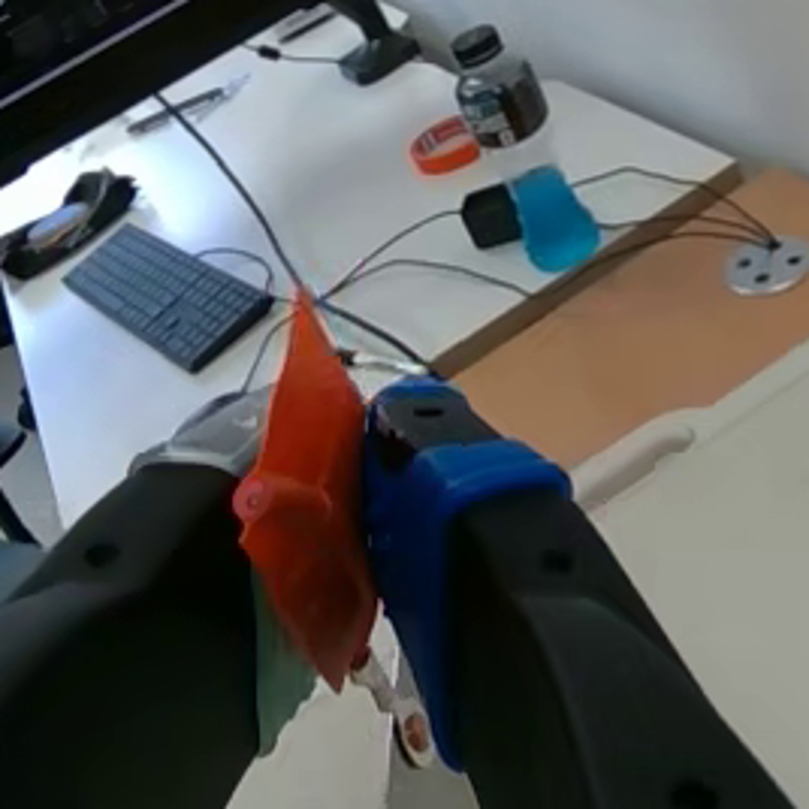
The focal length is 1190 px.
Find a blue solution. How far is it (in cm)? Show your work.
Position in the image: (559, 230)
Endpoints: (529, 174), (576, 268)
Apparent size = √((576 − 529)² + (268 − 174)²) = 105 px
True size ≈ 9.5 cm
Depth = focal length × true size ÷ apparent size = 1190 × 9.5 ÷ 105 = 107.7 cm
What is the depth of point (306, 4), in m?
1.354
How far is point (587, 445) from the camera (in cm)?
88.6
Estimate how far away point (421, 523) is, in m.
0.105
